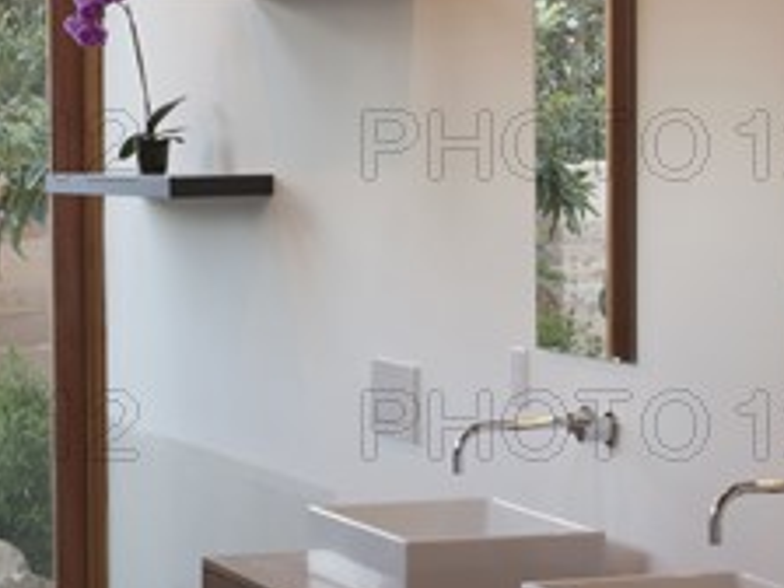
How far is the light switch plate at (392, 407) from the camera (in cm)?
516.4
